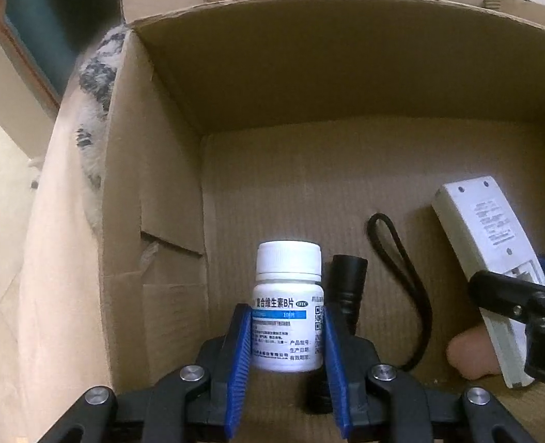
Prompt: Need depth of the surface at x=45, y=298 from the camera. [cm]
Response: 20.3 cm

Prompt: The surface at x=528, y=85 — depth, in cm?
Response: 14.0 cm

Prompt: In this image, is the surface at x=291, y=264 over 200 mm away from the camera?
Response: no

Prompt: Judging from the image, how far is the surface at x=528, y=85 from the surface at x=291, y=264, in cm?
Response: 18.7 cm

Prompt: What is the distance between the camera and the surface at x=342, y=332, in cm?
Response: 9.6 cm

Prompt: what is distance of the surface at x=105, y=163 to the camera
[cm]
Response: 8.9 cm

